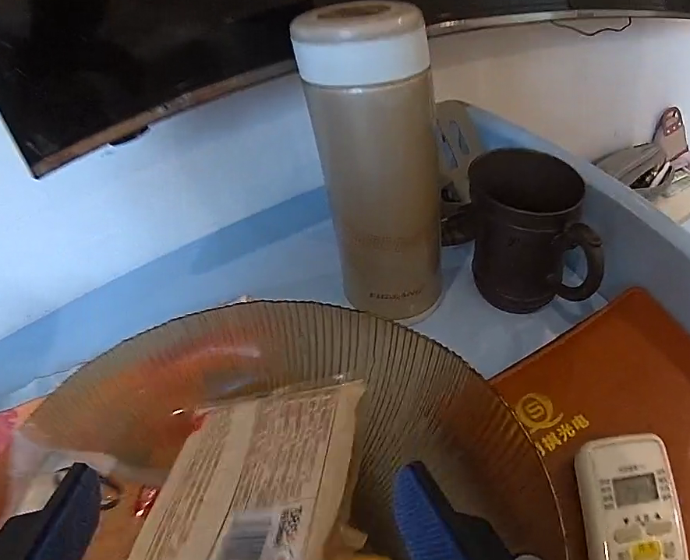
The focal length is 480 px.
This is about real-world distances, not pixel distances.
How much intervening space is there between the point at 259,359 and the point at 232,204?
9.03 inches

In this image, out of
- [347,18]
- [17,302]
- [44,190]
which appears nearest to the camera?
[347,18]

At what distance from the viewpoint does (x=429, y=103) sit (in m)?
0.24

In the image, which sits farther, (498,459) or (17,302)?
(17,302)

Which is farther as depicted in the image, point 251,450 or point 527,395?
point 527,395

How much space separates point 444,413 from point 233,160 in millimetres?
291

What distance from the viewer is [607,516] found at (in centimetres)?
17.2

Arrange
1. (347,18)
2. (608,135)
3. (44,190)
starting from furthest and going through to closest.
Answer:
(608,135) → (44,190) → (347,18)

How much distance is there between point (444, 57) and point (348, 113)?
263 millimetres

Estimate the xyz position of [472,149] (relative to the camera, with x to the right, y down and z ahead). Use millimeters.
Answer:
(105, -107, 372)

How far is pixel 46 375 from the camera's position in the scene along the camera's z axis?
323mm

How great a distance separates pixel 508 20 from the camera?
33.0 cm

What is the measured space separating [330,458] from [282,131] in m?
0.31

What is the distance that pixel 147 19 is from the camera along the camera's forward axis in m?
0.22

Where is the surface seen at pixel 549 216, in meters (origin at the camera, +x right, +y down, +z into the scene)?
(0.116, -0.038, 0.254)

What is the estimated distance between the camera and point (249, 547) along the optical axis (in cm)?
14.3

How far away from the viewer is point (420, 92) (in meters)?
0.23

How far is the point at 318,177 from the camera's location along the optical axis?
0.45 m

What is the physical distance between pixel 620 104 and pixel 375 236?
59.0cm

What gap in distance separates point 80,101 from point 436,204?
210 millimetres

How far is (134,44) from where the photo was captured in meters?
0.22

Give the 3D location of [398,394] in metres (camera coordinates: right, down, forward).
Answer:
(0.025, 0.051, 0.212)
